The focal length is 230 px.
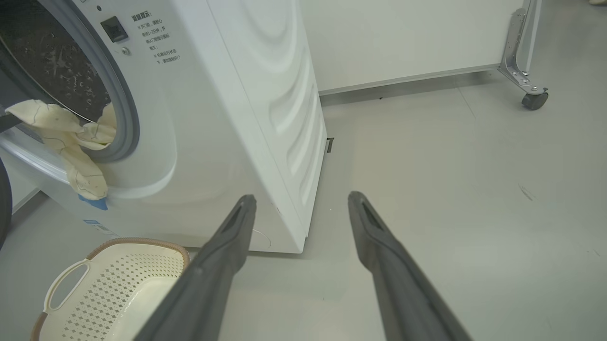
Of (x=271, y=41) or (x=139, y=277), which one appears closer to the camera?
(x=271, y=41)

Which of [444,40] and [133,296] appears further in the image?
[444,40]

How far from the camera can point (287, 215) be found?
16.39 inches

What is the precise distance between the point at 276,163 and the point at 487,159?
0.55 meters

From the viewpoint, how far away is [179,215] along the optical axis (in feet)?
1.51

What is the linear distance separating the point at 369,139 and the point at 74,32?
2.275ft

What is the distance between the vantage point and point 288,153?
440 mm

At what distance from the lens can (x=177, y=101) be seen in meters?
0.27

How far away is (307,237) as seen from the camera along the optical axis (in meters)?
0.51

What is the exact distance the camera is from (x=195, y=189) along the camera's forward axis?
0.39m

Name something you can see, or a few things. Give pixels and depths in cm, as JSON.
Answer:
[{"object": "white side handle", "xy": [67, 284], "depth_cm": 44.8}, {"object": "pale panel", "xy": [403, 38], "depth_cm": 75.4}, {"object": "washing machine", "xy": [227, 119], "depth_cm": 27.1}, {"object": "caster", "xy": [534, 100], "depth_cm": 65.3}, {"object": "printed text", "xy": [161, 40], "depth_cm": 21.7}]

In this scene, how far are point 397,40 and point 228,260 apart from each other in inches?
34.99

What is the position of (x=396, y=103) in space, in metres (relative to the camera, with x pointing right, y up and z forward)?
(0.346, 0.242, 0.858)

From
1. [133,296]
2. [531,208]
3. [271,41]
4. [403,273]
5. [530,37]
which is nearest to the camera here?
[403,273]

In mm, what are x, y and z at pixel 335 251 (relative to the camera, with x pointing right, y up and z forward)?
(68, -178, 498)

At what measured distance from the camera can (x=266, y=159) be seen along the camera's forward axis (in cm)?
34.7

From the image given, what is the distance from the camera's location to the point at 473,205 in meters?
0.51

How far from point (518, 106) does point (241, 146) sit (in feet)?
2.83
